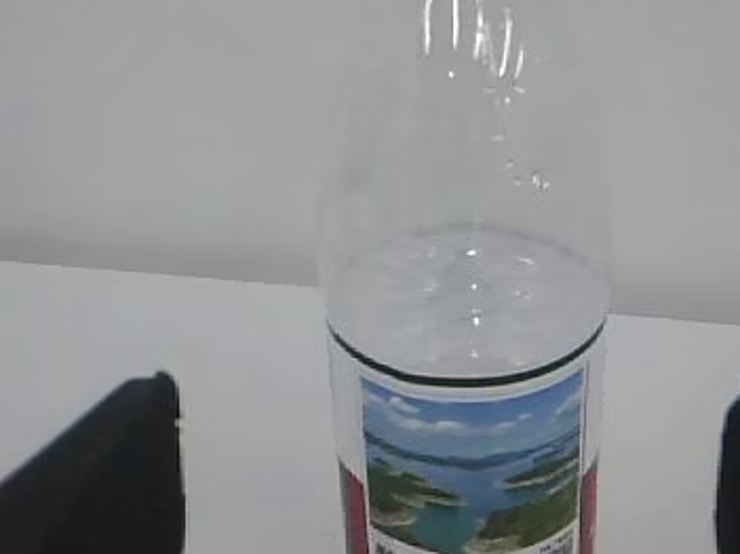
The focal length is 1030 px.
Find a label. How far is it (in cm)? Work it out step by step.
Pixel: (471, 483)
Endpoints: (347, 515), (594, 517)
Size in pixels = √((594 - 347)² + (517 - 515)²) = 247 px
Actual size ≈ 5.7 cm
Depth = focal length · actual size / size in pixels = 1030 · 5.7 / 247 = 23.8 cm
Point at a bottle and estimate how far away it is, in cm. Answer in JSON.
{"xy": [464, 226], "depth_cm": 19.9}
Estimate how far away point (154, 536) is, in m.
0.10
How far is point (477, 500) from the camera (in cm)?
21.9
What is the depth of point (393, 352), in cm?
20.7
